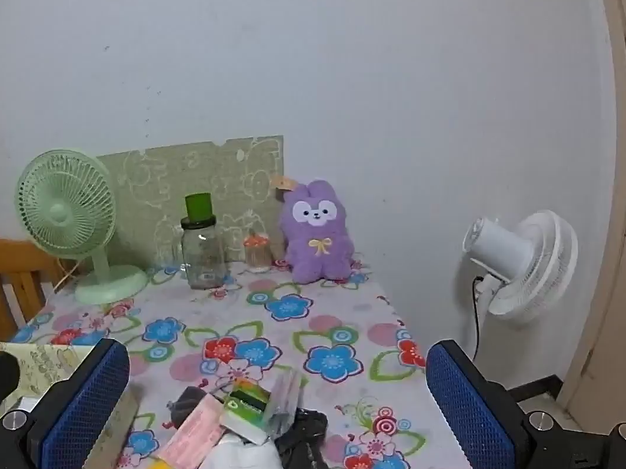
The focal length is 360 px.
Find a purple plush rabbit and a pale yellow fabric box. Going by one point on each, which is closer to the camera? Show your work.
Purple plush rabbit: at (320, 249), depth ≈ 70.2 cm
Pale yellow fabric box: at (45, 364), depth ≈ 36.5 cm
Compare the depths: 36.5 < 70.2
Closer to the camera: pale yellow fabric box
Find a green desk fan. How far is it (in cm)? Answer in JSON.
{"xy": [65, 201], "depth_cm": 56.7}
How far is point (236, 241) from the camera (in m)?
0.85
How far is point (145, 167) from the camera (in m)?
0.78
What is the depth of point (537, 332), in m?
0.97
